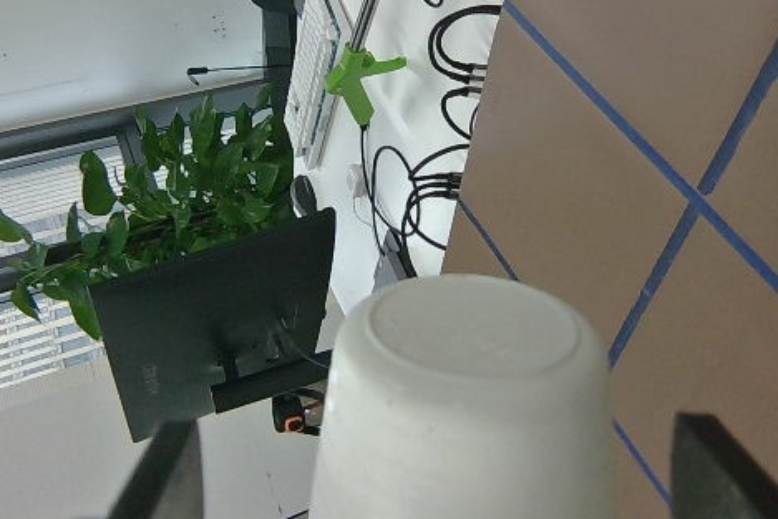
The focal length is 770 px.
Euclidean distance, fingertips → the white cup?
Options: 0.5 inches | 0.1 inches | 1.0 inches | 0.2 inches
1.0 inches

